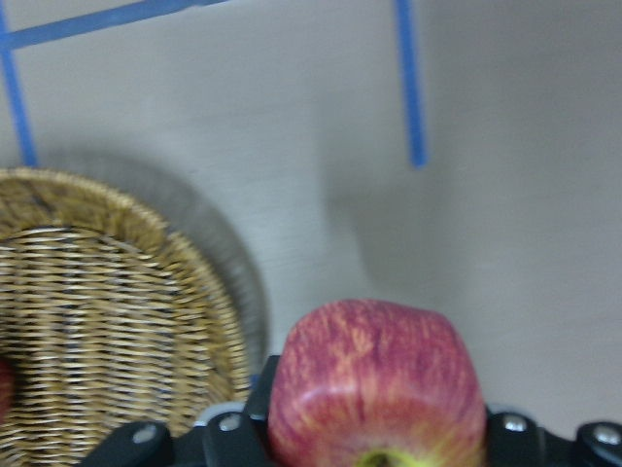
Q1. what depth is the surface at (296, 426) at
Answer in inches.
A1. 4.2 inches

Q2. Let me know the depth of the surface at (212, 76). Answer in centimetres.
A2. 26.8 centimetres

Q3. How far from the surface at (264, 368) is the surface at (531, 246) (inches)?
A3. 8.1 inches

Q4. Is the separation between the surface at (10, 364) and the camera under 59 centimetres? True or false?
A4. True

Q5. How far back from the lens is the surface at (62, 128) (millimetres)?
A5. 277 millimetres

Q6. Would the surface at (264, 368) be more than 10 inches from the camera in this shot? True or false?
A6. False

